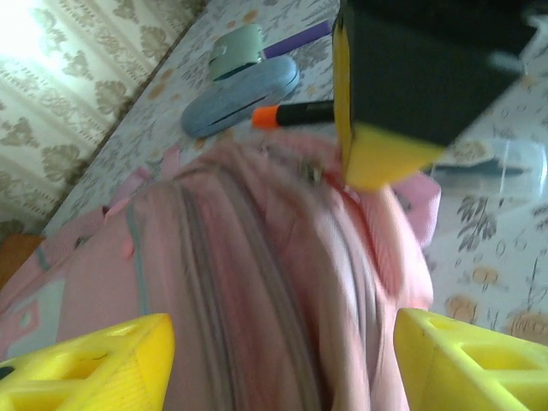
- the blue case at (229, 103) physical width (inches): 2
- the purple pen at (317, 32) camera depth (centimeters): 43
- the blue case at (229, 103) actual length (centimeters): 16
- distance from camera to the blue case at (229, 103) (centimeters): 39
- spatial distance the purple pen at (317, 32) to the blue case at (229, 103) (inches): 6
